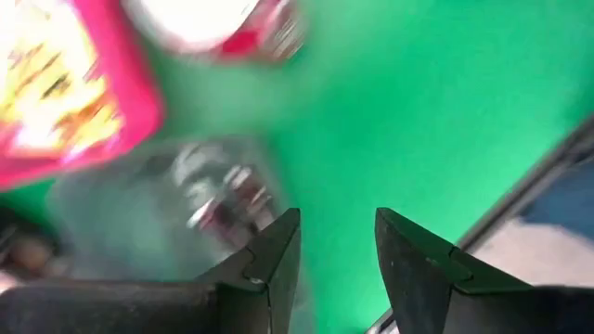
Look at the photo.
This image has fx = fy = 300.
Is the surface at (x=195, y=237) set back farther from the camera than the surface at (x=48, y=302)? (yes/no) Yes
Is the surface at (x=165, y=299) in front of the surface at (x=89, y=105), as seen from the camera? (yes/no) Yes
Is the surface at (x=122, y=240) nearer to the point the photo was taken from than the surface at (x=83, y=90)? (yes/no) No
Estimate the camera's range to the surface at (x=203, y=211). Roughly is fine. 273 millimeters
